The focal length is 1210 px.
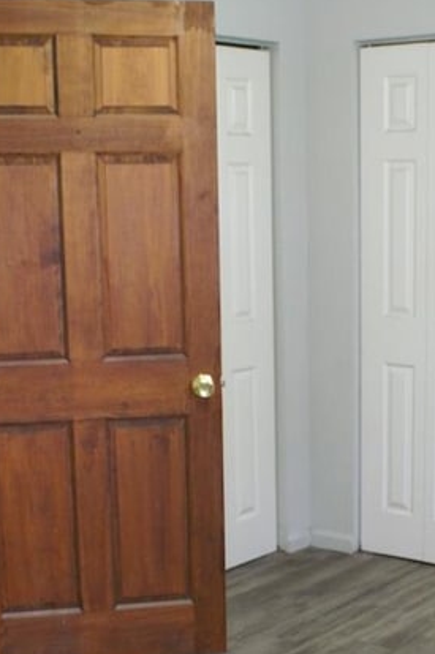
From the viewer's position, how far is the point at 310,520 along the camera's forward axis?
503 cm

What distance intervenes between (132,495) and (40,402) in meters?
0.40

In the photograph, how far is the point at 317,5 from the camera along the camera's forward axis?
4806 millimetres

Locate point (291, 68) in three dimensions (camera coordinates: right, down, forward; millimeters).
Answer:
(291, -987, 4801)

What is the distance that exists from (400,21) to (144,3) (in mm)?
1284

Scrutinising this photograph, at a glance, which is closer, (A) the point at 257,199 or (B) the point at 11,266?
(B) the point at 11,266

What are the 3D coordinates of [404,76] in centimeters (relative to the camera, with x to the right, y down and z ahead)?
(70, -92, 459)

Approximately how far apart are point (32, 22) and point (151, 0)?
0.36m

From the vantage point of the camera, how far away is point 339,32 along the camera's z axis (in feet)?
15.6

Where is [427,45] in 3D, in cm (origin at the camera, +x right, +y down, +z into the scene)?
(77, -102, 452)

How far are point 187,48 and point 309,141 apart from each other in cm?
129

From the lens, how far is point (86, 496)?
3.69 m

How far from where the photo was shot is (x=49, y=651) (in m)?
3.70

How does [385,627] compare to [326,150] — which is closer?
[385,627]

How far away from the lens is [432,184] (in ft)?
14.9

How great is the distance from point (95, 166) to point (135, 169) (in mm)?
118

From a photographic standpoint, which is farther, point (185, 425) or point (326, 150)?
point (326, 150)

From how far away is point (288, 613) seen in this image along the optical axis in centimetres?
419

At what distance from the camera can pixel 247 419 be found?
4746mm

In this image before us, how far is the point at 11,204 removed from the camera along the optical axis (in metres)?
3.59

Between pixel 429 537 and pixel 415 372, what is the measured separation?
0.66 metres
